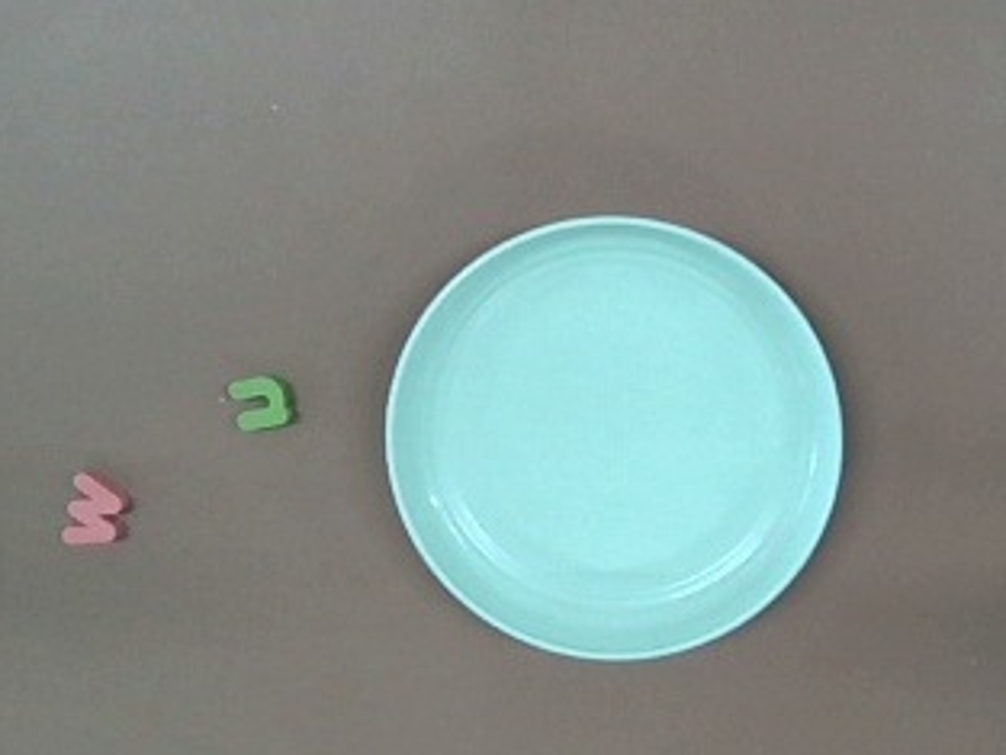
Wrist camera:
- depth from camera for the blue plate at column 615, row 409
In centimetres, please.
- 55.7 centimetres
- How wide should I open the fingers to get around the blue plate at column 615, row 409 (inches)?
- 7.8 inches
